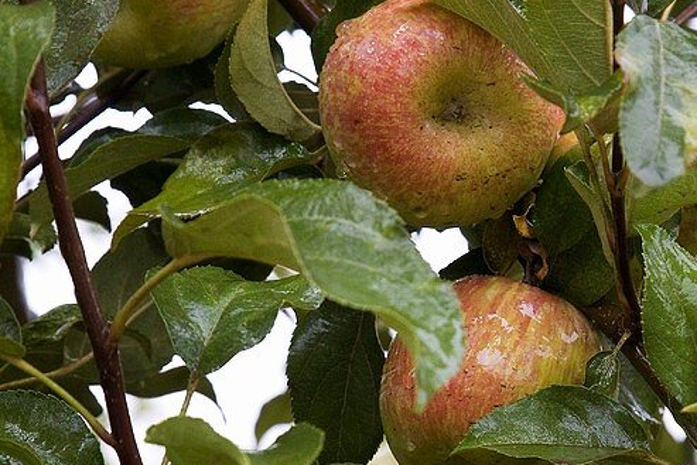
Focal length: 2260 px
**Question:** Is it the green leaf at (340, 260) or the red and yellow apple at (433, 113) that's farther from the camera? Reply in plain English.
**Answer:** Farther: the red and yellow apple

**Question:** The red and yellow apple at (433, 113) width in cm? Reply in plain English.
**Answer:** 6.8 centimeters, roughly.

